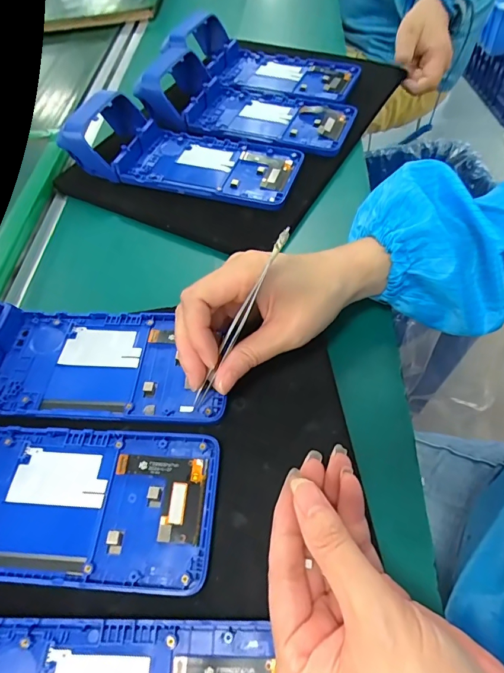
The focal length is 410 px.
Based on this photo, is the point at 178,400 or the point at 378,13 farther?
the point at 378,13

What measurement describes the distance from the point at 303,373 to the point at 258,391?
0.032m

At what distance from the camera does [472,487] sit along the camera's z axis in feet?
1.370

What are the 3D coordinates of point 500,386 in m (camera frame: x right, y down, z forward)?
(0.495, 0.099, 0.807)

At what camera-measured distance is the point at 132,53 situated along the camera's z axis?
60.7 centimetres

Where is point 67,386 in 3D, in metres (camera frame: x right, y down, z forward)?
(-0.122, 0.033, 0.269)

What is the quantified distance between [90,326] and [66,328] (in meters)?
0.017

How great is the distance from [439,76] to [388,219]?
0.309m

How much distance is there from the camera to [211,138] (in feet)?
1.354

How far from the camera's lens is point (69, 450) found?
0.243 metres

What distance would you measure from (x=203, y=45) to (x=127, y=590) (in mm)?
592

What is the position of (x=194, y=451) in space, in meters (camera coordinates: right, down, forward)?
(-0.034, 0.067, 0.237)

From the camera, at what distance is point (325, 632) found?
0.162 m

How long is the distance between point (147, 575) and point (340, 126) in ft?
1.359

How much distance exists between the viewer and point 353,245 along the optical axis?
0.896 ft

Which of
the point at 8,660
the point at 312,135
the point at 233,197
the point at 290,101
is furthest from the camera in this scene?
the point at 290,101

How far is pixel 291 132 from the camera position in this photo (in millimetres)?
407

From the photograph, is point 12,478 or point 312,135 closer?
point 12,478

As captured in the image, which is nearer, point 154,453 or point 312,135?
point 154,453

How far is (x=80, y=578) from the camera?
205 millimetres

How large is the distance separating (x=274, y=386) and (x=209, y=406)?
0.145 feet

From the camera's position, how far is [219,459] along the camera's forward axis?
0.779 feet

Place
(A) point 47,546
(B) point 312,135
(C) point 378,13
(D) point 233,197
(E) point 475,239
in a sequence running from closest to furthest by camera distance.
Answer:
(A) point 47,546 → (E) point 475,239 → (D) point 233,197 → (B) point 312,135 → (C) point 378,13
